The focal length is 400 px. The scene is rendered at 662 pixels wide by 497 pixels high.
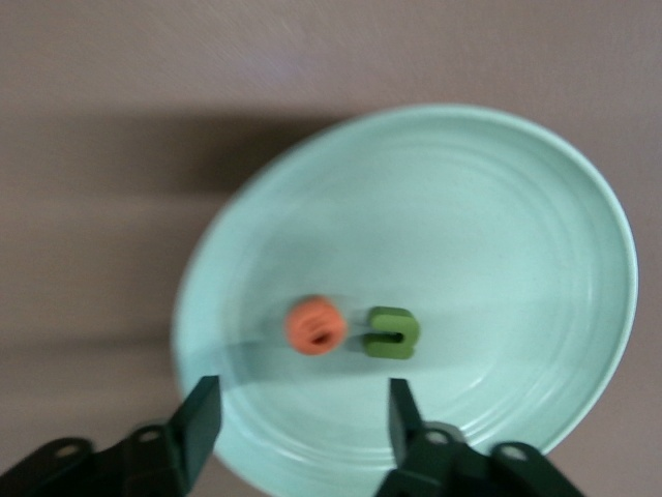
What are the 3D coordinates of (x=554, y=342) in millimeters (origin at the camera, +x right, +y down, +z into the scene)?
(109, 45, 196)

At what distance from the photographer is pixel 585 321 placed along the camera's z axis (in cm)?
18.9

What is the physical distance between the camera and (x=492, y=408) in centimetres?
20.7

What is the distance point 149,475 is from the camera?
9.1 centimetres

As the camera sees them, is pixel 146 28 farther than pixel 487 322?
No

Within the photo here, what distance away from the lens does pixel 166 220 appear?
165mm

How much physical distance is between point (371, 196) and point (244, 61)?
0.232 ft

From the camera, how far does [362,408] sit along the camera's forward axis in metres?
0.203

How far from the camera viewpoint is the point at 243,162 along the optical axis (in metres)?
0.161

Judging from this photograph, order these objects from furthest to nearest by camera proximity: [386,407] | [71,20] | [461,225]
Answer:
[386,407] > [461,225] > [71,20]

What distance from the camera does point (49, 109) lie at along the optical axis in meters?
0.146

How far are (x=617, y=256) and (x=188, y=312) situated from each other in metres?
0.179

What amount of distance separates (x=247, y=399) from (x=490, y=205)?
140 millimetres

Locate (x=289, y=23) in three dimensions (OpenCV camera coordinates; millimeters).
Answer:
(-16, -83, 145)

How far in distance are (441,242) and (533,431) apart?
0.113 meters

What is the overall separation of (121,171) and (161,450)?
105 mm

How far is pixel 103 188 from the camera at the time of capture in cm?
15.8

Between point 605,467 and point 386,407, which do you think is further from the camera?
point 605,467

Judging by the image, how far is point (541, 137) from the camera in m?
0.143

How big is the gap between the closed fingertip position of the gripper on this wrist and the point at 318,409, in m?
0.041

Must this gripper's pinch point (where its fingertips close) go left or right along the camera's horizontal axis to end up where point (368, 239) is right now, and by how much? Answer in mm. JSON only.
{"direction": "right", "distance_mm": 26}

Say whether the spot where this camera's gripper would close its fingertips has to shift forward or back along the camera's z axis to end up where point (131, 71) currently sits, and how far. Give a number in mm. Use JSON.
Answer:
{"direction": "back", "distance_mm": 19}

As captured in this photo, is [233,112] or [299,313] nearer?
[233,112]

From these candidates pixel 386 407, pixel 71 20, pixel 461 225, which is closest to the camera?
pixel 71 20

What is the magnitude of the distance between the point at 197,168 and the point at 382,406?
0.475ft

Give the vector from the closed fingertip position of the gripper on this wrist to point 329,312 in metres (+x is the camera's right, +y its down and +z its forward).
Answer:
(0.009, -0.032, 0.013)

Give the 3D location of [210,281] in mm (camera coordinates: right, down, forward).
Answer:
(-47, 12, 154)
